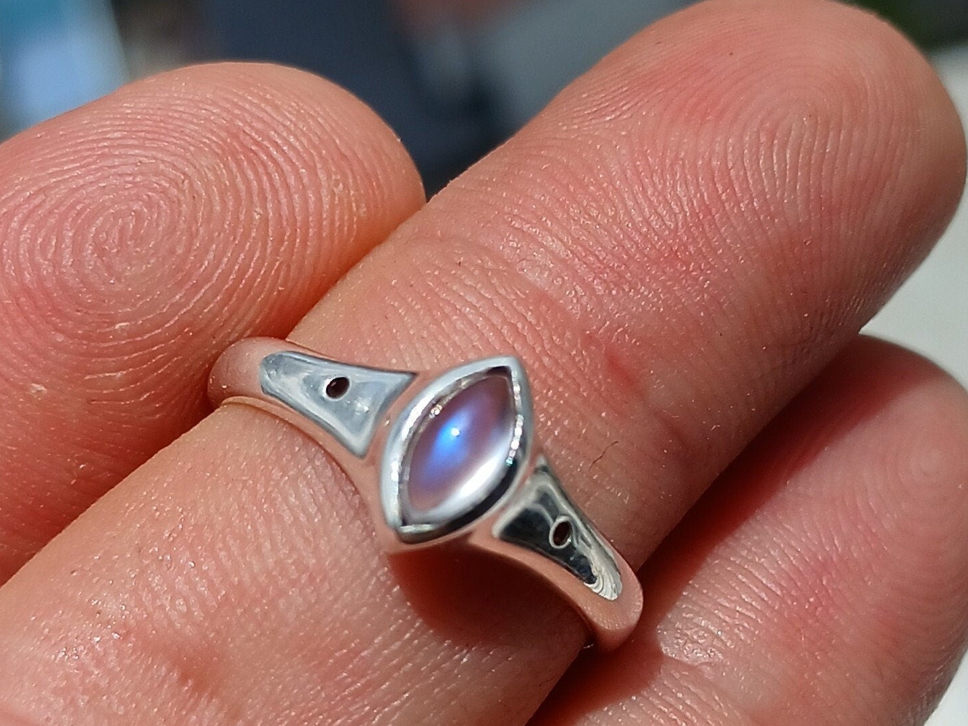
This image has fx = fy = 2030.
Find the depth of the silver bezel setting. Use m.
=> 0.087 m
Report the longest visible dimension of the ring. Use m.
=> 0.020 m
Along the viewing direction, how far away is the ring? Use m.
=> 0.087 m
